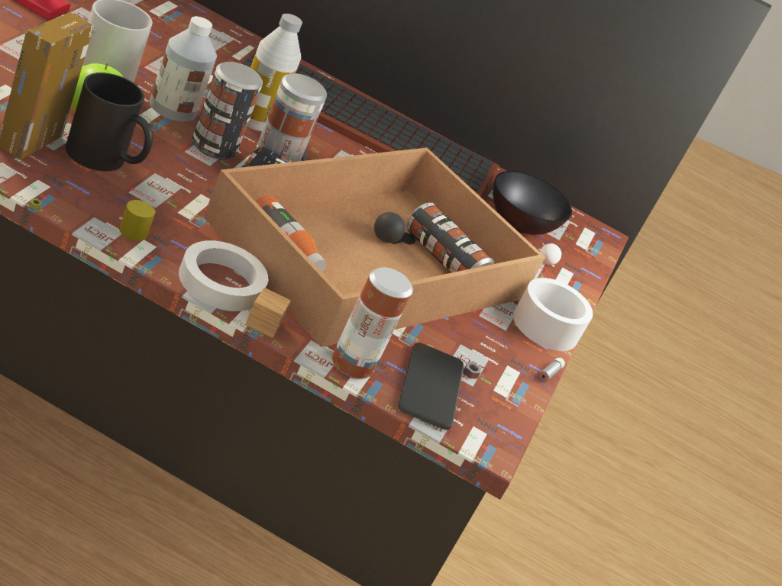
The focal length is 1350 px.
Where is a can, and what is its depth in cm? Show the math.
Pixel: (227, 110)
Endpoints: (210, 156), (243, 65)
Span in the image = sqrt((243 - 210)^2 + (156 - 65)^2) = 97 px
Real span ≈ 13.3 cm
Depth = focal length * real span / span in the image = 1350 * 13.3 / 97 = 185.1 cm
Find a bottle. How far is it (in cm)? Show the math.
Pixel: (184, 72)
Endpoints: (169, 118), (203, 18)
Span in the image = sqrt((203 - 169)^2 + (118 - 18)^2) = 106 px
Real span ≈ 15.0 cm
Depth = focal length * real span / span in the image = 1350 * 15.0 / 106 = 191.0 cm
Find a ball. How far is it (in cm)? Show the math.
Pixel: (389, 227)
Endpoints: (378, 216), (400, 238)
Span in the image = sqrt((400 - 378)^2 + (238 - 216)^2) = 31 px
Real span ≈ 4.3 cm
Depth = focal length * real span / span in the image = 1350 * 4.3 / 31 = 187.3 cm
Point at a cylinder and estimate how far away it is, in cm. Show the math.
Pixel: (137, 220)
Endpoints: (130, 239), (143, 201)
Span in the image = sqrt((143 - 130)^2 + (239 - 201)^2) = 40 px
Real span ≈ 4.8 cm
Depth = focal length * real span / span in the image = 1350 * 4.8 / 40 = 162.0 cm
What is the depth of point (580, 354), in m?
3.659
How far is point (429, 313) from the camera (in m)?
1.735
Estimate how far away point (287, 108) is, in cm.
185.9
